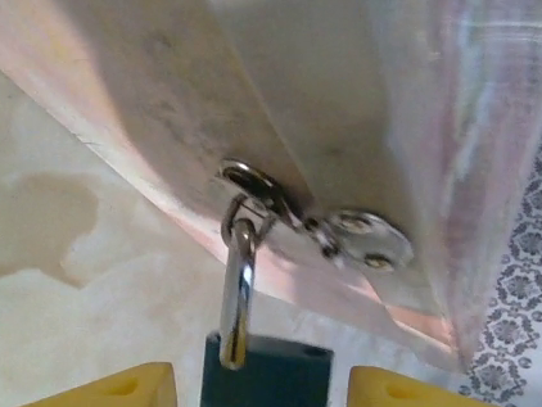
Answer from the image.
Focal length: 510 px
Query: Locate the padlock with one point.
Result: [265, 402]
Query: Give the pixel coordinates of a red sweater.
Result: can't see any red sweater
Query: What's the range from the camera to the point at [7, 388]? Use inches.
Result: 5 inches
